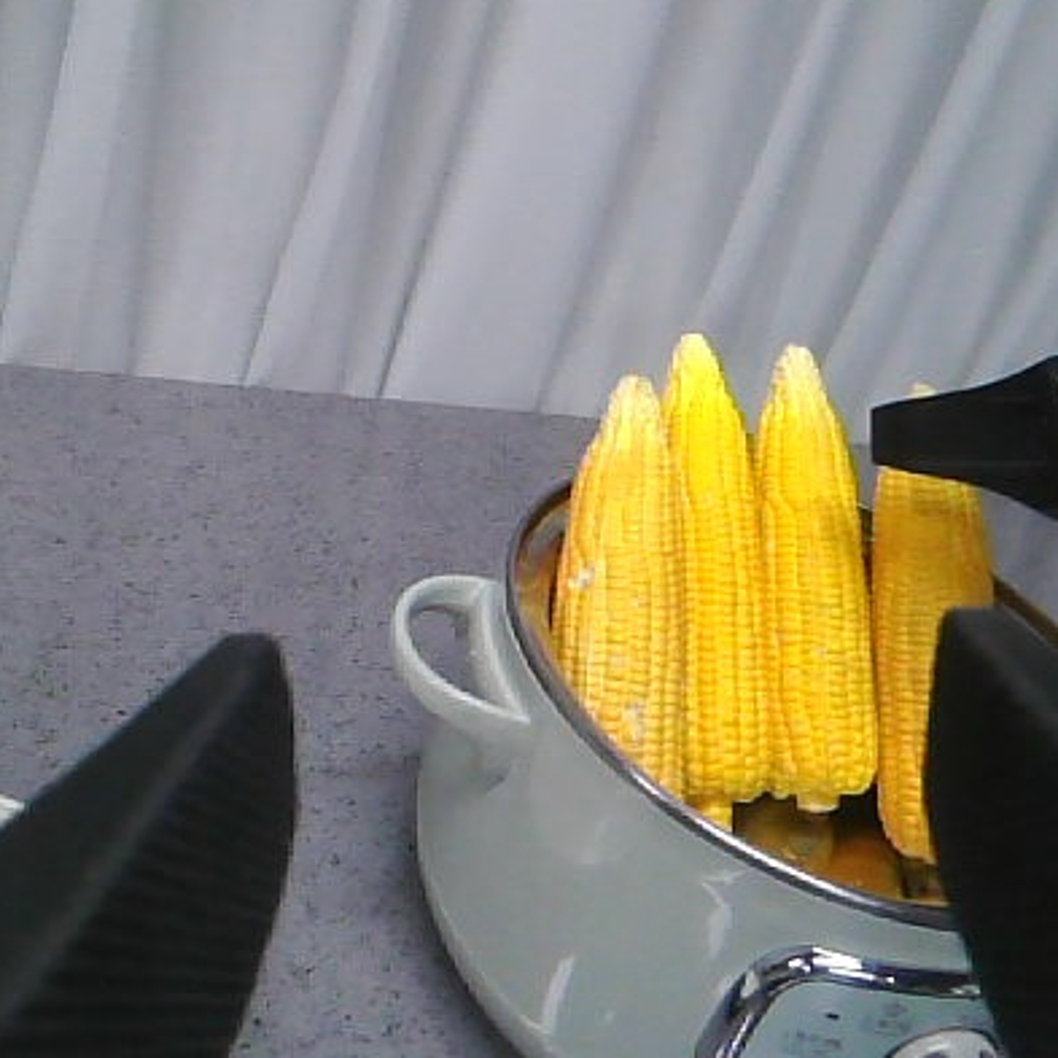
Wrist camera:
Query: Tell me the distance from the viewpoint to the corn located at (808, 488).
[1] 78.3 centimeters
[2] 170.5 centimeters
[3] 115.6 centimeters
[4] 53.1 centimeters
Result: [4] 53.1 centimeters
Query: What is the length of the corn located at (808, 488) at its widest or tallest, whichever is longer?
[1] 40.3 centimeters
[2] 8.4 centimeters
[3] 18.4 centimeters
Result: [3] 18.4 centimeters
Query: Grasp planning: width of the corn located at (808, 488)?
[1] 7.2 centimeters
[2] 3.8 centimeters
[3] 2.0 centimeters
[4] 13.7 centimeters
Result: [2] 3.8 centimeters
